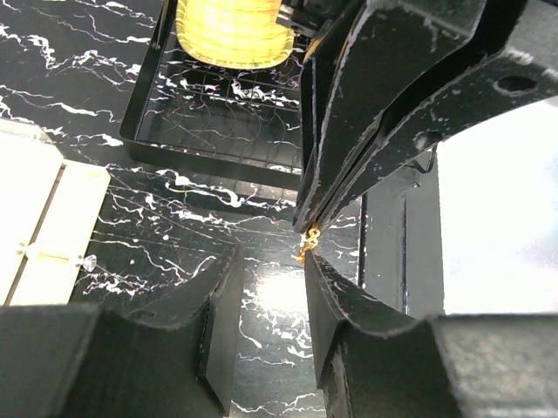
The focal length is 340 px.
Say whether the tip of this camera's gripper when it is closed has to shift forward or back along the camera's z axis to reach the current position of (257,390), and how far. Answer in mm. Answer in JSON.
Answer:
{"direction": "forward", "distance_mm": 244}

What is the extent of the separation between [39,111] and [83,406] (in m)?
0.542

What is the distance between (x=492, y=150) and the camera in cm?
57.6

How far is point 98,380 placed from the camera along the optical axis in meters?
0.034

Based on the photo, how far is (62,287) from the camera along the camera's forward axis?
38.0cm

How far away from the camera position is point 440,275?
478 millimetres

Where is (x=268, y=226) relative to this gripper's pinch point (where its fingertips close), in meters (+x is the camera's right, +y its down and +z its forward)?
(-0.013, 0.001, 0.310)

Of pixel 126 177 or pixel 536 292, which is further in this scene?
pixel 536 292

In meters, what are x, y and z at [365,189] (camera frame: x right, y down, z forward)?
(0.033, -0.009, 0.133)

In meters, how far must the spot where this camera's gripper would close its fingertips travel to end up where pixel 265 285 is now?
0.294

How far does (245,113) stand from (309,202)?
39.7 centimetres

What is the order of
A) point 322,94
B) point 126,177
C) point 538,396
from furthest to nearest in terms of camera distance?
point 126,177 > point 322,94 > point 538,396

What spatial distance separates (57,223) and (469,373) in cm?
46.8

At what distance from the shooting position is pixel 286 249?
45.4cm

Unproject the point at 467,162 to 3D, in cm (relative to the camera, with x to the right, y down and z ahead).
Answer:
(31.0, -8.2, 55.8)

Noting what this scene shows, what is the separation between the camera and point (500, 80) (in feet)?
0.255

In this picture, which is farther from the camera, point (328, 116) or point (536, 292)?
point (536, 292)

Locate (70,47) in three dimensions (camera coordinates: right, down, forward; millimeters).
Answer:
(-306, -241, 490)

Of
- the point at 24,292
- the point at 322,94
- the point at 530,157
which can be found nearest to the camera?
the point at 322,94

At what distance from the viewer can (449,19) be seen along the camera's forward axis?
6.6 cm

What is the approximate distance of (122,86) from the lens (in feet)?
1.593

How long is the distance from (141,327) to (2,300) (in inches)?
15.81

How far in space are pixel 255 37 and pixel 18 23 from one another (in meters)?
0.340

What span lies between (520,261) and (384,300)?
0.241 metres

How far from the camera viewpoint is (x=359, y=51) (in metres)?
0.081

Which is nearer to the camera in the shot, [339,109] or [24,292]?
[339,109]

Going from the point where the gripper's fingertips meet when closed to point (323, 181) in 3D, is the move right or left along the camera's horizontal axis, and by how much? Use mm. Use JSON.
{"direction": "right", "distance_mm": 19}
